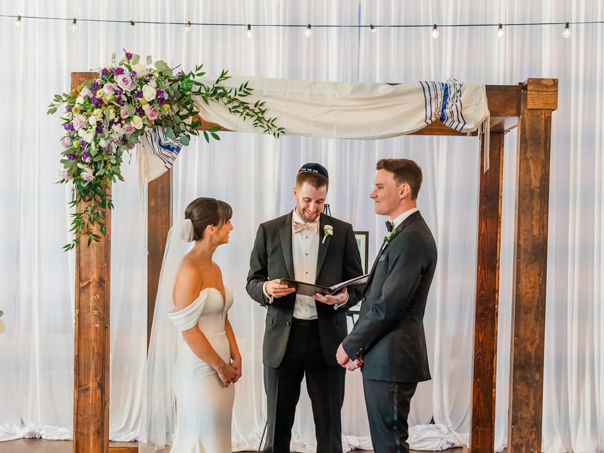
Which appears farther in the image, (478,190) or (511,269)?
(511,269)

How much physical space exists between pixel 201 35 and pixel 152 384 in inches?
106

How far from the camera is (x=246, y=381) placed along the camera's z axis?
448cm

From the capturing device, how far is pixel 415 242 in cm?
277

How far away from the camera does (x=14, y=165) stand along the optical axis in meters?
4.47

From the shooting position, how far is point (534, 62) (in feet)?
14.8

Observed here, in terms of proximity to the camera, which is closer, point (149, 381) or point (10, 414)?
point (149, 381)

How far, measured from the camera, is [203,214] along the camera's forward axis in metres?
3.05

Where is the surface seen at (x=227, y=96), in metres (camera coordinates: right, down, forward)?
(-0.36, -0.63, 2.87)

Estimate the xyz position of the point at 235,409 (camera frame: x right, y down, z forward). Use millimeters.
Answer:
(-502, 1384, 4448)

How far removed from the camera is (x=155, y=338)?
10.1 ft

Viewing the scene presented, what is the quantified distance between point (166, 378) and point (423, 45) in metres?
3.08

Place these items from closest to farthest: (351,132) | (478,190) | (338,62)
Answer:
(351,132), (478,190), (338,62)

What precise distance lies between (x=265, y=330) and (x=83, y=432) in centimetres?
105

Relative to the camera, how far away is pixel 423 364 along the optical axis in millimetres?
2826

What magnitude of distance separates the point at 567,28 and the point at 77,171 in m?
3.46

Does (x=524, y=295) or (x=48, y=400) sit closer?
(x=524, y=295)

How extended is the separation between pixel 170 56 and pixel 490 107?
101 inches

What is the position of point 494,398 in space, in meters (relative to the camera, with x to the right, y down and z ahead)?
(1.23, 1.10, 3.78)

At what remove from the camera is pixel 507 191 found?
4.54m

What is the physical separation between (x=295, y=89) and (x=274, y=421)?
5.82 ft

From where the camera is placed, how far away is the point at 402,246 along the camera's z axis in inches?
109

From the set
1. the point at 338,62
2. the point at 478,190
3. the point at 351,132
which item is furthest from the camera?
the point at 338,62
